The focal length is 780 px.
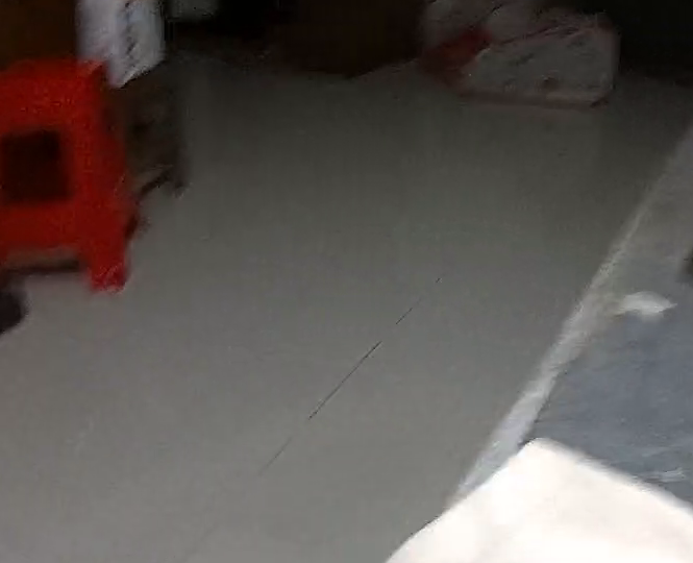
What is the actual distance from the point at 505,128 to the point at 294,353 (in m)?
1.87

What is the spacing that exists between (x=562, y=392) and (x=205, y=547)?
3.148 feet

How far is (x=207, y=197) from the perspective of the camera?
2.36 metres

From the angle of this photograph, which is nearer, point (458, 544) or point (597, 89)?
point (458, 544)

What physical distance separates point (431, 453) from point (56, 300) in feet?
3.27

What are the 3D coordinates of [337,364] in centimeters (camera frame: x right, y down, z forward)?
(-1.9, 16.5, 155.3)

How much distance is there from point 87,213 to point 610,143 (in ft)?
7.02

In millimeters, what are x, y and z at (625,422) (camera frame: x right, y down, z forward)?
(95, 47, 250)

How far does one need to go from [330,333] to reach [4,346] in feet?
2.39

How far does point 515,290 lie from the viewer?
6.041 ft

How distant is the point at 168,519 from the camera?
1156mm

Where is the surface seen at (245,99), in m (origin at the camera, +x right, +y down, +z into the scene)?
(-0.470, -0.830, 3.449)

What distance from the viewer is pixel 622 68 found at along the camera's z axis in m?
4.32

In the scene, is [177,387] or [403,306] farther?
[403,306]

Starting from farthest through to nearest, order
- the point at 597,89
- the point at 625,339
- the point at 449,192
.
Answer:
the point at 597,89, the point at 449,192, the point at 625,339

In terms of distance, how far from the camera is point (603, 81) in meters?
3.42

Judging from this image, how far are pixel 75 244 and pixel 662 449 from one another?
170.1cm

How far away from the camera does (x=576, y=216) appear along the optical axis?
7.487ft

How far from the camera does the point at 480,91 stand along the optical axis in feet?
11.37

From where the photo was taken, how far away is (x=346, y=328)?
1.67 meters

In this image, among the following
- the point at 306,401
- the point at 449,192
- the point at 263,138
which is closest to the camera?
the point at 306,401

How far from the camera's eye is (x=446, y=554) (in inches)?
7.09

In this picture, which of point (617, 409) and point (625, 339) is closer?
point (617, 409)
